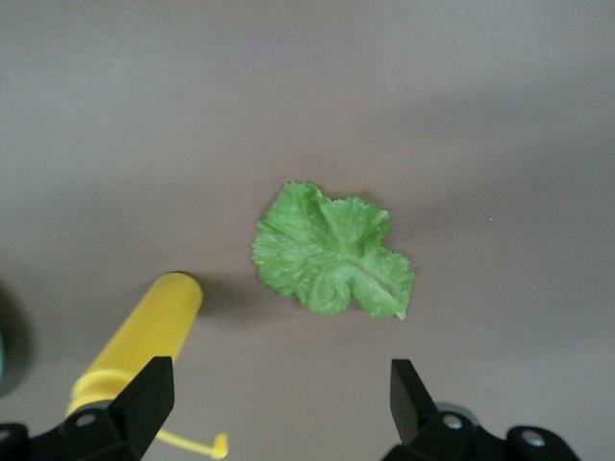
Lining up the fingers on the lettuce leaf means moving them 0.8 inches right and 0.8 inches up.
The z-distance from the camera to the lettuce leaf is 13.0 inches.
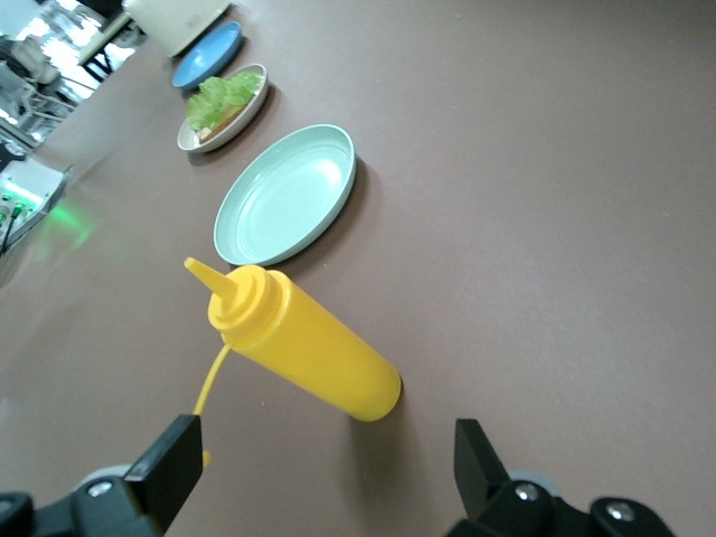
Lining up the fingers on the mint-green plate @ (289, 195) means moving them 2.8 inches left and 4.2 inches up.
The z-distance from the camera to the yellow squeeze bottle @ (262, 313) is 8.1 inches.
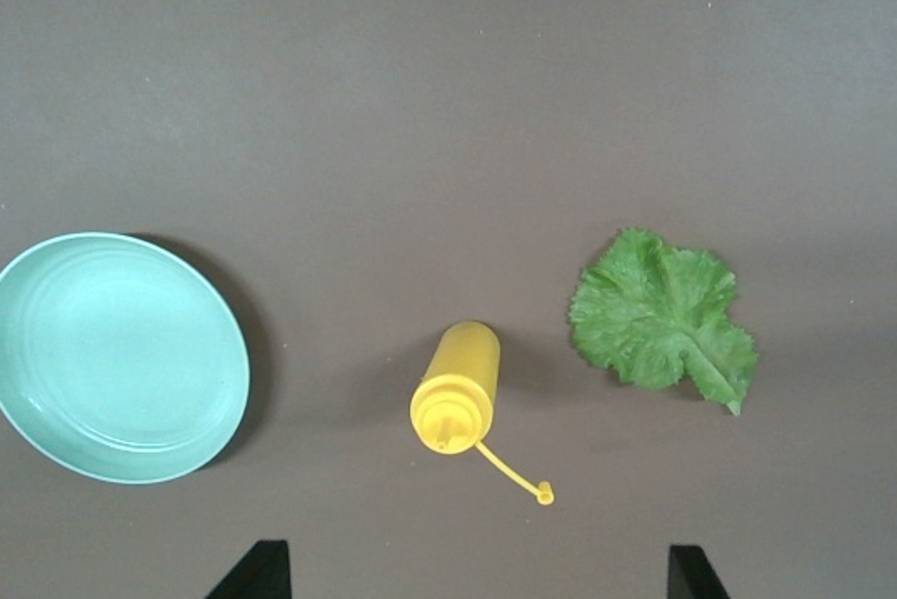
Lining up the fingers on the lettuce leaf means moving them 4.1 inches right and 1.2 inches up.
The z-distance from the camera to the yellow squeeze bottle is 14.0 inches.
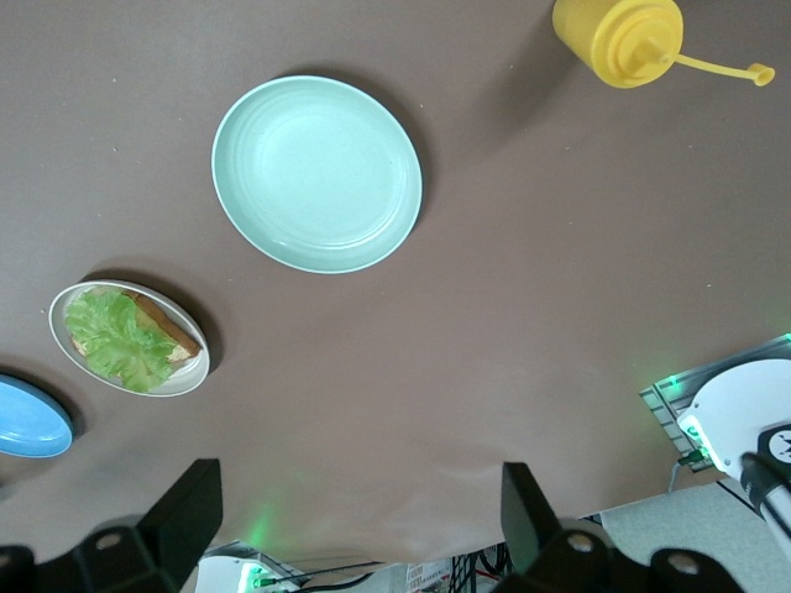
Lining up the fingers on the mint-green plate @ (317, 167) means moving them 2.6 inches left and 5.9 inches up.
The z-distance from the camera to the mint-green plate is 18.2 inches.
